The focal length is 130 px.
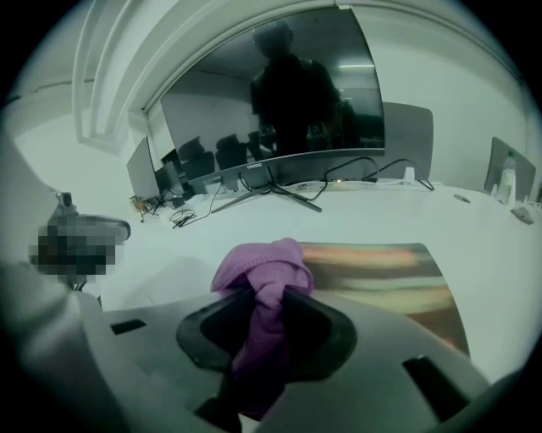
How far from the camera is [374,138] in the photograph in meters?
0.189

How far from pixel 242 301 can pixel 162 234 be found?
44.2 centimetres

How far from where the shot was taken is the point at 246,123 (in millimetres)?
264

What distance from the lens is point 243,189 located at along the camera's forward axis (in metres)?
0.525

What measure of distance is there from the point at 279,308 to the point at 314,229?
0.503ft

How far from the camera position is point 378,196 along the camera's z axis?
0.265m

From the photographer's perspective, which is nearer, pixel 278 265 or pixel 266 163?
pixel 278 265

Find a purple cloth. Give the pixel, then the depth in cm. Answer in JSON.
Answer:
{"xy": [259, 271], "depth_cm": 9.5}

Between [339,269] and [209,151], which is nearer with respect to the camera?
[339,269]

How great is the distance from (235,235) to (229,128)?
0.274 metres

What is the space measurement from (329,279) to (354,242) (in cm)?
7.8

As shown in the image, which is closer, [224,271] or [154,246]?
[224,271]

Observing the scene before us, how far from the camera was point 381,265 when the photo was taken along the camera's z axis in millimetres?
119

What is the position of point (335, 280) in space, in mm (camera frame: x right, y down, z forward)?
(71, 66, 125)

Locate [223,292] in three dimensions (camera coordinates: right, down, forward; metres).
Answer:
(-0.036, 0.054, 0.086)

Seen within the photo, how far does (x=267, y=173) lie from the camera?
1.303 ft

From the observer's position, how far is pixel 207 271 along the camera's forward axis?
0.183 metres

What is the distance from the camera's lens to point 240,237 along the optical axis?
0.811ft
